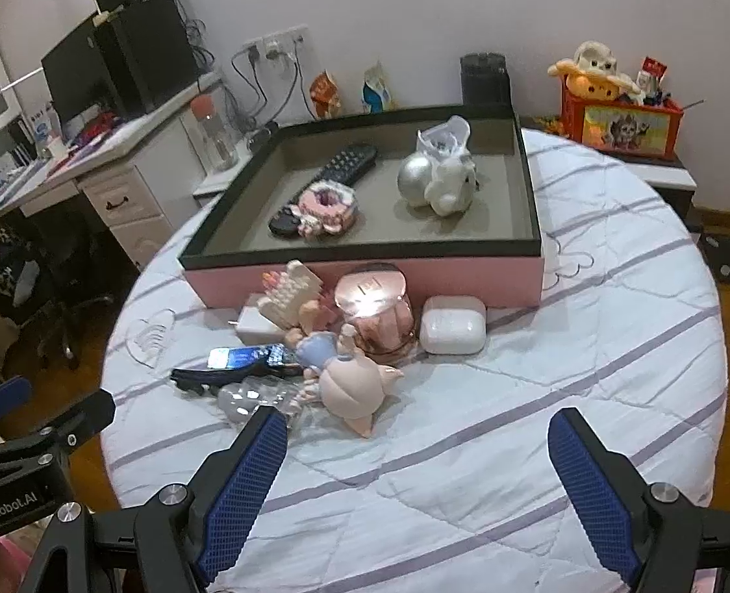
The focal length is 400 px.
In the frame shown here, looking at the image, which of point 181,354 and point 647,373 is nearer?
point 647,373

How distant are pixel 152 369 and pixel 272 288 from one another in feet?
0.493

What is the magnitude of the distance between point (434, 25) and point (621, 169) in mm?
927

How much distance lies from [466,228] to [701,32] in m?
1.215

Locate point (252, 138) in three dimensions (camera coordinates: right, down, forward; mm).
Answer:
(-386, -524, 1231)

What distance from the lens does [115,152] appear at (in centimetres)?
90.8

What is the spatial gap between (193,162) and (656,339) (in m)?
1.307

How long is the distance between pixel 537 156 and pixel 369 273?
260mm

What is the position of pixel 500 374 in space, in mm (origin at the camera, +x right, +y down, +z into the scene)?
(82, 48, 233)

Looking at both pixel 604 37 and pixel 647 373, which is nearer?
pixel 647 373

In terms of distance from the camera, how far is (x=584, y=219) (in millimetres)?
304

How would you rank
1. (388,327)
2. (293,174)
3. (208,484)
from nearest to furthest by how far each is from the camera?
1. (208,484)
2. (388,327)
3. (293,174)

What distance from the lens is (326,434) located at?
9.31 inches

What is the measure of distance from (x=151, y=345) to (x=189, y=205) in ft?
3.228

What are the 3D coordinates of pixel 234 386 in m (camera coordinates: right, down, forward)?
(-0.089, 0.059, 0.256)

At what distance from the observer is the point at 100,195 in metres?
1.034

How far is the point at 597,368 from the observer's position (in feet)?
0.706

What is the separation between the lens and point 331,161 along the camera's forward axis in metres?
0.425

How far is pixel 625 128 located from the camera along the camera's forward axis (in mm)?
822

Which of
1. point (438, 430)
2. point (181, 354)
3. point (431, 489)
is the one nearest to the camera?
point (431, 489)

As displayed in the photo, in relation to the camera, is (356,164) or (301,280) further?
(356,164)

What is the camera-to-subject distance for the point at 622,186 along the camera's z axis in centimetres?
32.1

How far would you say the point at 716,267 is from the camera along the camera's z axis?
986 mm
